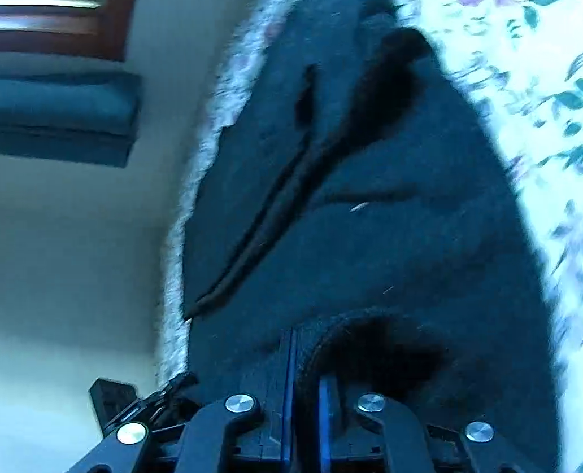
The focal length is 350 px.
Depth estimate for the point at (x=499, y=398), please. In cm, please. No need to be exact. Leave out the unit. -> 8
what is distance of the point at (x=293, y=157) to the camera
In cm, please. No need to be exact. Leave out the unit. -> 23
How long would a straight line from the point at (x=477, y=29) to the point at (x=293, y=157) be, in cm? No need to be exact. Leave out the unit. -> 15
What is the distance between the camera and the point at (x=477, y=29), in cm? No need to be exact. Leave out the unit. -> 11
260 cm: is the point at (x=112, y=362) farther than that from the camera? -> no
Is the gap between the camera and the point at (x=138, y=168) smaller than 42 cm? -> no
